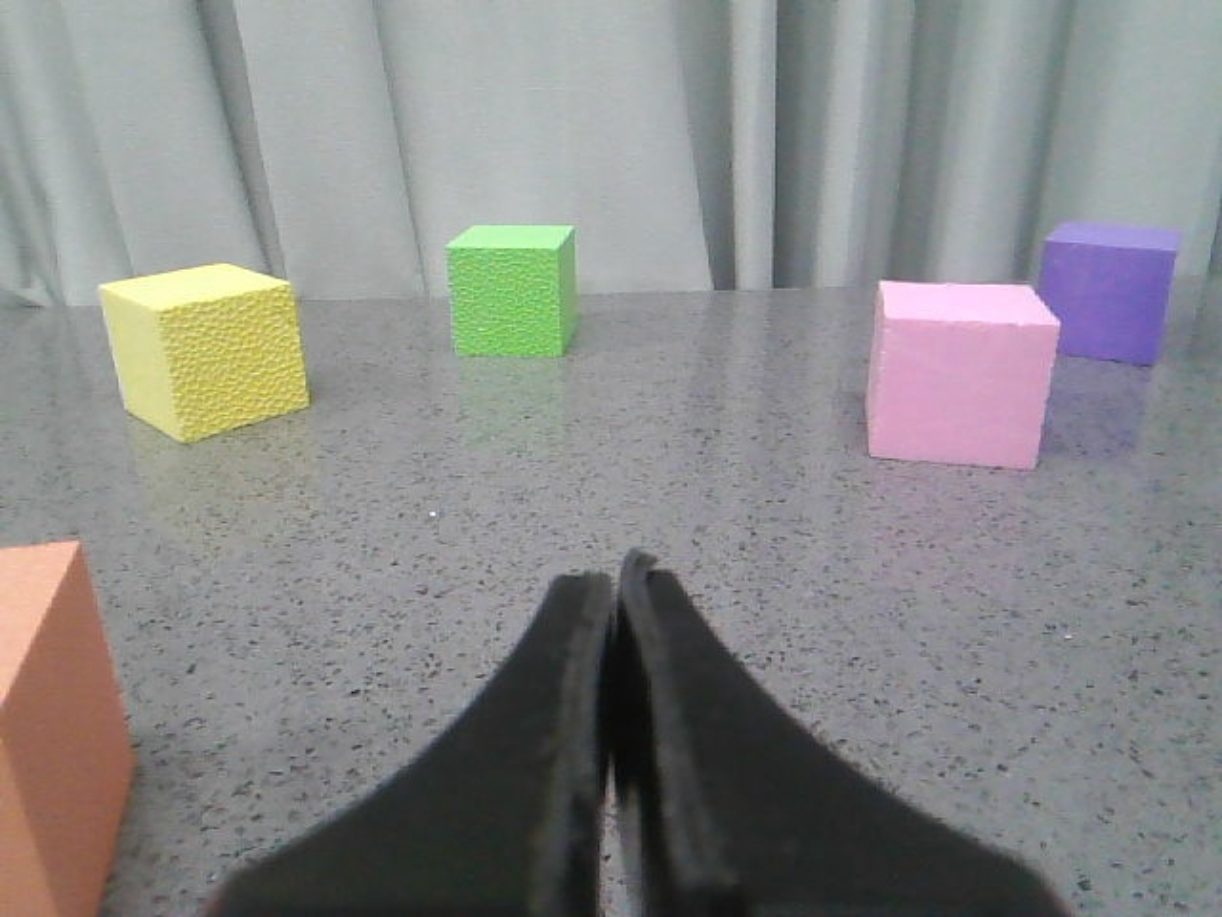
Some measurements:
Any idea how wide the block located at (205, 339) is? Probably around 8.2cm.
Can you tell how far the pink cube located at (965, 352) is from the camera? Depth: 35.8cm.
Which is further off, the block located at (205, 339) or the purple cube located at (1104, 276)? The purple cube, by depth.
